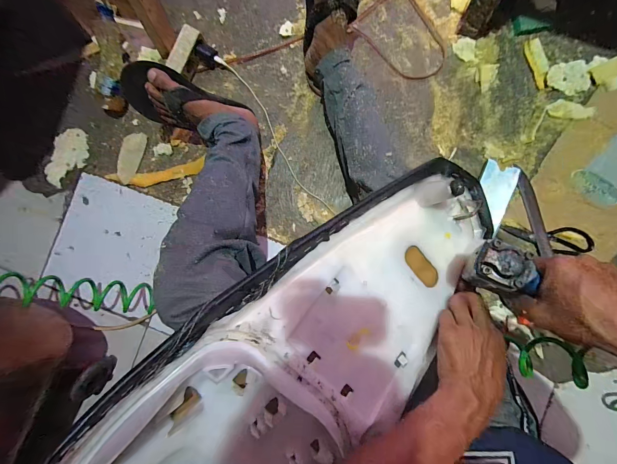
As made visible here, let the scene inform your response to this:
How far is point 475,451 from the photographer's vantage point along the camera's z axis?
0.364 meters

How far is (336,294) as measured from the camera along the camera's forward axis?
36.0cm

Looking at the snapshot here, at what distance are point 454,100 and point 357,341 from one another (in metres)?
0.590

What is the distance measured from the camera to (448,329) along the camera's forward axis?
1.214 feet

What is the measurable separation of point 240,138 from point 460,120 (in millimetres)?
488

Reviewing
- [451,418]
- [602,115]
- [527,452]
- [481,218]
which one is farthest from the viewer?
[602,115]

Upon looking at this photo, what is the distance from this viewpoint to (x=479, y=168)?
2.171 feet

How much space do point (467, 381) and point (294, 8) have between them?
80.1 centimetres

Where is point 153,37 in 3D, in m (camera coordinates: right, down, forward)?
(-0.339, -0.425, 0.654)

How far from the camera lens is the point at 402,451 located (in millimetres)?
290

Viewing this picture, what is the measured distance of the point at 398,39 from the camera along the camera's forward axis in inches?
27.01

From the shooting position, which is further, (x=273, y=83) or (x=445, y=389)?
(x=273, y=83)

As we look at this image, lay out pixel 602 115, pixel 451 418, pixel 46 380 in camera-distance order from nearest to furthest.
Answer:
pixel 451 418 → pixel 46 380 → pixel 602 115

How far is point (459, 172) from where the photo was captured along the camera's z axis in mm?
452

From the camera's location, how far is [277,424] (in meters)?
0.324

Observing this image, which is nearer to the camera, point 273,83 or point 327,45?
point 327,45

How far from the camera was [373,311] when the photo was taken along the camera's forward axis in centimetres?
37.9

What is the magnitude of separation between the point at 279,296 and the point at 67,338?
1.620 ft

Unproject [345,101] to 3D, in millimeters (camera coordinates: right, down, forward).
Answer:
(74, -259, 593)

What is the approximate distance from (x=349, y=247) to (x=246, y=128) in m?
0.373

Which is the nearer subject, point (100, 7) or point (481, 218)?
point (481, 218)

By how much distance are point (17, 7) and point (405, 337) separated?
3.605 ft

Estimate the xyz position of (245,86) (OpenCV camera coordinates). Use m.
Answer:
(-0.149, -0.344, 0.707)
